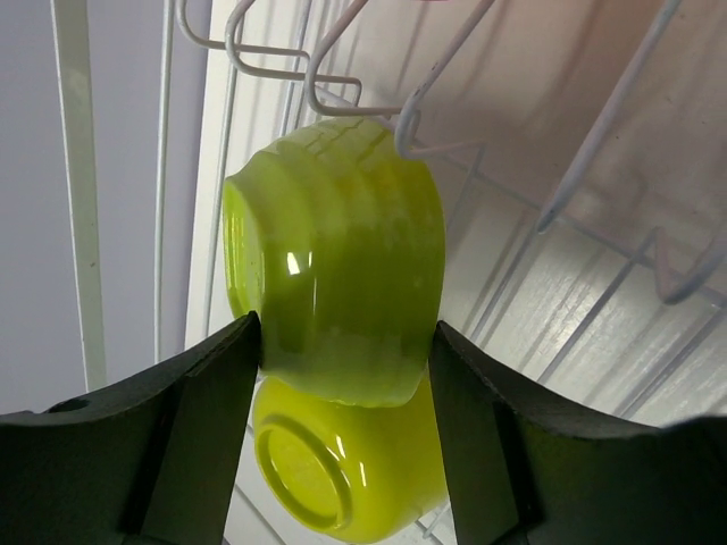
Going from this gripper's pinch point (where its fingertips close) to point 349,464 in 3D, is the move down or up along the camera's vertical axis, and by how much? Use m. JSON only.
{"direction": "down", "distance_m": 0.060}

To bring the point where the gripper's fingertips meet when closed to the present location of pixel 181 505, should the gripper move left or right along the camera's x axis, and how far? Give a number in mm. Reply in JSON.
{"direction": "left", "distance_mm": 30}

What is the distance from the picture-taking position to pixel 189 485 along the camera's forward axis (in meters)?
0.091

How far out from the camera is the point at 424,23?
0.599 feet

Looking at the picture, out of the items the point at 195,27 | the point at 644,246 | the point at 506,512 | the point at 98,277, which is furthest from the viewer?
the point at 195,27

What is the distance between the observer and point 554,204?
16.7 centimetres

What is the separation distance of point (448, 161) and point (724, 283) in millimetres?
108

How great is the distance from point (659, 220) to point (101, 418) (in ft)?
0.554

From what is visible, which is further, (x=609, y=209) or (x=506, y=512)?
(x=609, y=209)

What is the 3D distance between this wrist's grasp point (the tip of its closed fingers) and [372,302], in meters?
0.028

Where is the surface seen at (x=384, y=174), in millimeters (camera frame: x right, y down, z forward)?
(6, -29, 127)

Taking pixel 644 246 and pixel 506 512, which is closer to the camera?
pixel 506 512

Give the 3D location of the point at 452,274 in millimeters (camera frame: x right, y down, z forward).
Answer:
(43, -1, 209)

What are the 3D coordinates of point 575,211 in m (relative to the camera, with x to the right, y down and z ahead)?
(0.080, -0.024, 0.167)

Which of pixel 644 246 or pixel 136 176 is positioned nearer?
pixel 644 246

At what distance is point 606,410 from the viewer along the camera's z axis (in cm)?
18.0

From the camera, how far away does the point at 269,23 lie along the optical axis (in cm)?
23.4

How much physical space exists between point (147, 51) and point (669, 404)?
0.308 m

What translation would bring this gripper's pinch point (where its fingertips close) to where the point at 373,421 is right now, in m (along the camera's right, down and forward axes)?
(0.011, 0.043, 0.036)

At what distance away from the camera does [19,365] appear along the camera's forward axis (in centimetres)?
29.9

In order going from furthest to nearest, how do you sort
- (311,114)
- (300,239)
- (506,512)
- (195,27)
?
(195,27) → (311,114) → (300,239) → (506,512)

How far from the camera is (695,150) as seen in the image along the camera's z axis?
139 millimetres

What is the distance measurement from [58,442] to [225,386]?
0.203 ft

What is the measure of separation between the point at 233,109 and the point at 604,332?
23.8 centimetres

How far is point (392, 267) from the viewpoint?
12.5 cm

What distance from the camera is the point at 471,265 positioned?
0.200 metres

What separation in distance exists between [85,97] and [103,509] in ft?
0.493
